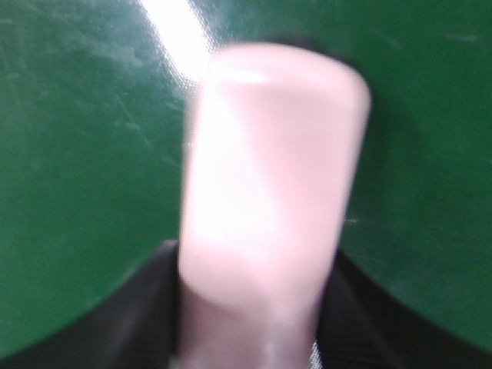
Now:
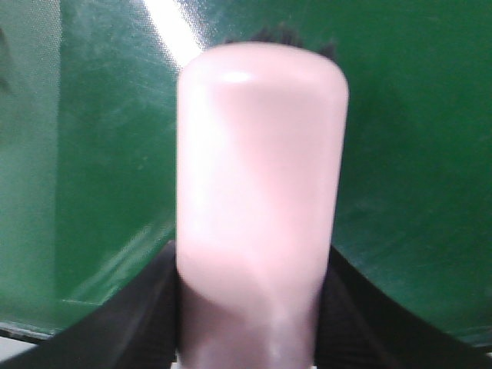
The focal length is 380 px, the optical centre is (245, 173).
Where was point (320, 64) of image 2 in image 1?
moved
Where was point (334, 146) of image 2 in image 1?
moved
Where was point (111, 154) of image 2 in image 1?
[58, 288]
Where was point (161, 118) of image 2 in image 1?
[123, 252]
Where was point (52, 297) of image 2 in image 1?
out of view
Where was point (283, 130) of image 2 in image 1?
moved
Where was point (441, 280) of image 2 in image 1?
out of view
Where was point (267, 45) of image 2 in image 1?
moved
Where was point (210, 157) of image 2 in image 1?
moved
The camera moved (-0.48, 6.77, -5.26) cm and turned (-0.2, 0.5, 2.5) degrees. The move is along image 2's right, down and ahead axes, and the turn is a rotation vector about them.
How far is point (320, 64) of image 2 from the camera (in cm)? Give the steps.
Same point in image 1: it moved, so can't triangulate
Estimated depth ≈ 8.9 cm
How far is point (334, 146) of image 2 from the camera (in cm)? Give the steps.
Same point in image 1: it moved, so can't triangulate
Estimated depth ≈ 9.2 cm
